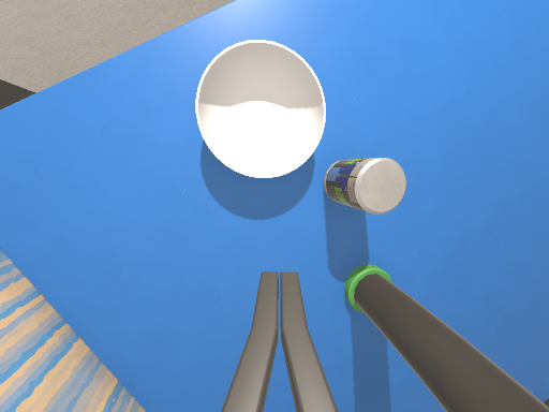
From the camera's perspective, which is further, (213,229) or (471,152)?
(471,152)

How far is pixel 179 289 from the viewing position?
1.264ft

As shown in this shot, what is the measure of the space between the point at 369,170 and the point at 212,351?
398 mm

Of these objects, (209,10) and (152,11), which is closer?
(152,11)

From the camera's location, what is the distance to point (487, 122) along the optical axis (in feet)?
1.448

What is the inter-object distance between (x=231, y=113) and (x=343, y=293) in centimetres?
37.5

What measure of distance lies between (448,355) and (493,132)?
0.429 metres

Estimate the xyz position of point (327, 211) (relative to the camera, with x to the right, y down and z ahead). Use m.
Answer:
(0.093, 0.010, 0.411)

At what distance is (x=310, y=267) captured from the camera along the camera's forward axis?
42.3 cm

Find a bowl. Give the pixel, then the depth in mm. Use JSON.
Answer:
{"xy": [261, 108], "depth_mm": 358}

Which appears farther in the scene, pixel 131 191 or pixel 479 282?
pixel 479 282

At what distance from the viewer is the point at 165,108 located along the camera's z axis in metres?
0.338

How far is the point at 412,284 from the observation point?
0.471 m

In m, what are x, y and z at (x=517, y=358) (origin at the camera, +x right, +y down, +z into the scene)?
(0.587, 0.370, 0.566)

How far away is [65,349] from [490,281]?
2.635 ft

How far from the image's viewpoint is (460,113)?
0.428 metres

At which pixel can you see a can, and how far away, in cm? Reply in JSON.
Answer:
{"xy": [366, 184], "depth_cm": 29.5}

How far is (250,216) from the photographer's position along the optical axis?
38.7cm

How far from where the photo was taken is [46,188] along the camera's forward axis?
0.327 meters
